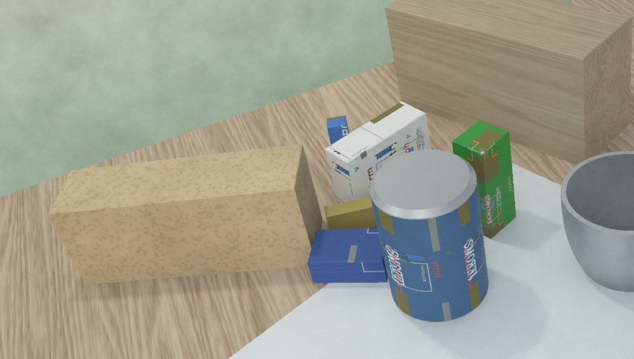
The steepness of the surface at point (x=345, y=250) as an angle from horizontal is 0 deg.
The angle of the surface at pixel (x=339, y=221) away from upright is 0 deg.
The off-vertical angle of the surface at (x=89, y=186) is 90 deg.
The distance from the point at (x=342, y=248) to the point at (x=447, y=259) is 11 cm.
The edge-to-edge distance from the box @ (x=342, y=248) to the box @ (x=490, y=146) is 6 cm.
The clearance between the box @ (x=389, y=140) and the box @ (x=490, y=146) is 8 cm.
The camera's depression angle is 37 deg.
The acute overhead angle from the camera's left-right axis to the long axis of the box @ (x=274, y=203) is 6 deg.
